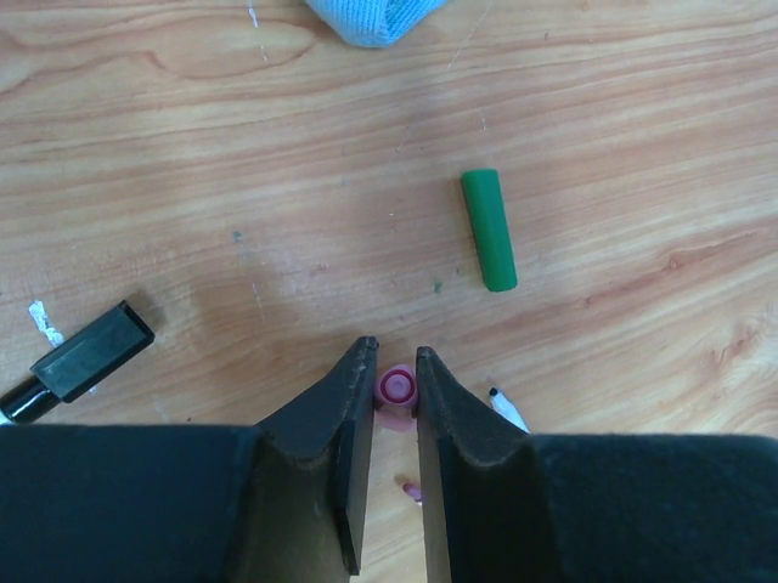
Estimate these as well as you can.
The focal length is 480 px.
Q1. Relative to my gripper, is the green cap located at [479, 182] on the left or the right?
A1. Right

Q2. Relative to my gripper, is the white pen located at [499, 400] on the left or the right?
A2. Right

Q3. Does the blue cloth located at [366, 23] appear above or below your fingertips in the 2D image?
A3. Above

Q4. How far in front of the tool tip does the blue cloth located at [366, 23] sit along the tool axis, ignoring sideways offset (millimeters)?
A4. 53 mm

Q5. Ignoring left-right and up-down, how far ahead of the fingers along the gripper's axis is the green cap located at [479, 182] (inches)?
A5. 1.8 in

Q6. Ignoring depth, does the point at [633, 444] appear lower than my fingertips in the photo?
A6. Yes

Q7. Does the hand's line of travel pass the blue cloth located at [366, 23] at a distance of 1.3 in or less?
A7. No

